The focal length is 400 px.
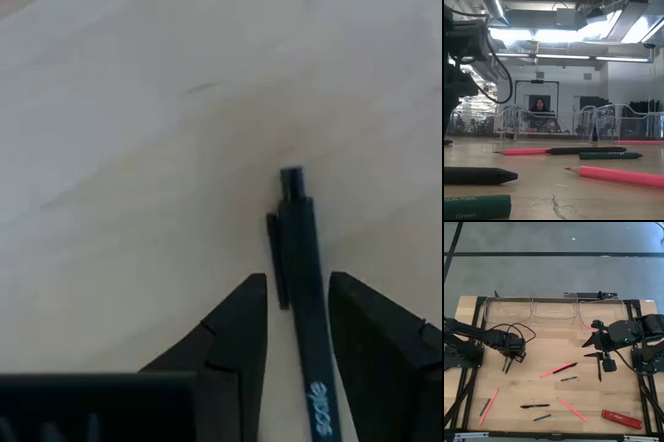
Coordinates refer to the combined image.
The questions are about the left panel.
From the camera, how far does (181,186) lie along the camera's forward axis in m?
0.117

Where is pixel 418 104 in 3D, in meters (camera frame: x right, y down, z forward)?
(0.056, -0.033, 0.107)

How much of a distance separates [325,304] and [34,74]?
0.105 metres

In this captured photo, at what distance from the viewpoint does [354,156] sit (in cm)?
11.1

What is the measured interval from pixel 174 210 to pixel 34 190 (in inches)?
1.60

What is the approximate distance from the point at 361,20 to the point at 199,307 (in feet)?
0.310

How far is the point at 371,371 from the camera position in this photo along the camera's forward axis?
0.069 metres

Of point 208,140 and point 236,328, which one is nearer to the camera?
point 236,328

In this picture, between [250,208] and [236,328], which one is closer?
[236,328]

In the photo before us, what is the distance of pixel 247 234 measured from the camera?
119 millimetres

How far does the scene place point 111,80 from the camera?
112mm

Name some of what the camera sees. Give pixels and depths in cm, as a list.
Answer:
- black pen (291, 210): 11.2 cm

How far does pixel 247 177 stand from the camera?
0.377 feet

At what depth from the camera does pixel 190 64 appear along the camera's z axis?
0.110 metres

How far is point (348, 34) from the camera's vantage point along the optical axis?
105 millimetres

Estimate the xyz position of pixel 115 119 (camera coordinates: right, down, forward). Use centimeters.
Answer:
(-2.9, -2.8, 11.4)
